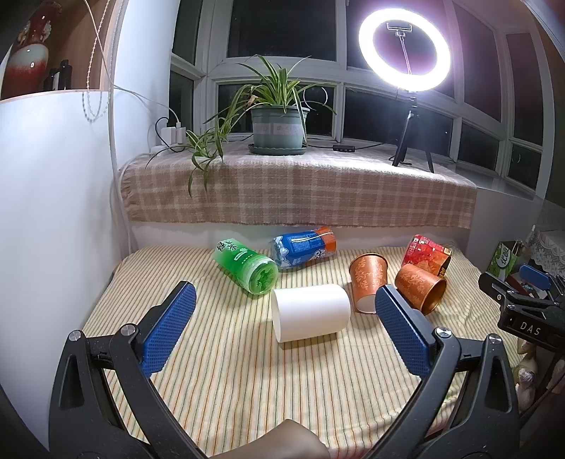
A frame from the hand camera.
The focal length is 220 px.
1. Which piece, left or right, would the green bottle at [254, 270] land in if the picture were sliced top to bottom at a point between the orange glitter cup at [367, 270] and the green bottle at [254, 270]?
left
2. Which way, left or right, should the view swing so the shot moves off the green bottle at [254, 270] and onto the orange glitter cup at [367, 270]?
right
